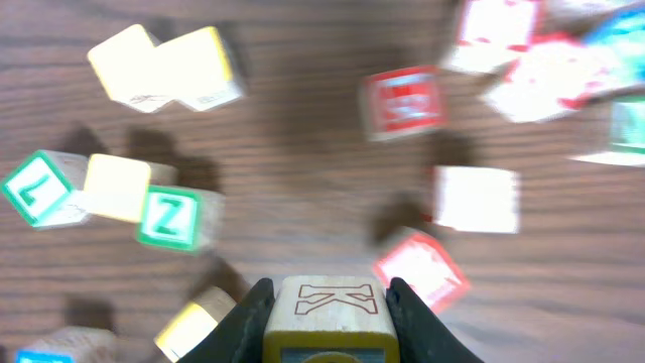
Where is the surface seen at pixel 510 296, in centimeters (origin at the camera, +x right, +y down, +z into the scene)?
(10.7, 6.7, 18.8)

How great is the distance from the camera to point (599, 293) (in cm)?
18.7

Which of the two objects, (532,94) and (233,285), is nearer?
(532,94)

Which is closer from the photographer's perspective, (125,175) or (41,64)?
(125,175)

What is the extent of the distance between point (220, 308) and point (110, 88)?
12.8 centimetres

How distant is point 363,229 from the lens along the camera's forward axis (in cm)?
19.2

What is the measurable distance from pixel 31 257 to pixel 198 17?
178mm

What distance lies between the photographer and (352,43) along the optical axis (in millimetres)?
196

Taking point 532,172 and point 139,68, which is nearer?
point 139,68

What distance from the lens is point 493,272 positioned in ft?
0.62

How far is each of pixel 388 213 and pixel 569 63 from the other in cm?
11.8

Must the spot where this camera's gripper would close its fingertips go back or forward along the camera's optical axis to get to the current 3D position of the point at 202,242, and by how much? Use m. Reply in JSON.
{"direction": "forward", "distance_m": 0.078}

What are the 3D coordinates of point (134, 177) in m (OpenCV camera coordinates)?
(-0.097, -0.002, 0.166)

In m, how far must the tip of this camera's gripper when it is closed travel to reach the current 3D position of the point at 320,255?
0.10

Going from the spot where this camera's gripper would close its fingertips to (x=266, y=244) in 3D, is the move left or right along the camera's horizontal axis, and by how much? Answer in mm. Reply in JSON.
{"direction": "left", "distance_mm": 34}

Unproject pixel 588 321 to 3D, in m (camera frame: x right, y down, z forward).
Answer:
(0.151, 0.080, 0.187)

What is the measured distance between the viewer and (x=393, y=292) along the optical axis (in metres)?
0.08

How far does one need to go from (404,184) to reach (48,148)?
0.714 ft

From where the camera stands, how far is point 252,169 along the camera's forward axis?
0.20 m

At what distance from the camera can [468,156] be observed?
0.19 metres

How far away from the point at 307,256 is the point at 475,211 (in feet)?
0.31

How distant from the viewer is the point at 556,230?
0.619 feet

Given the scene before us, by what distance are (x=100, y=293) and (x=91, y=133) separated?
9.7 cm

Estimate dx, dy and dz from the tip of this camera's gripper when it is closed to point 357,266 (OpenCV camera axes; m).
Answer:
(0.020, 0.016, 0.096)

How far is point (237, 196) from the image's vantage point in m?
0.20
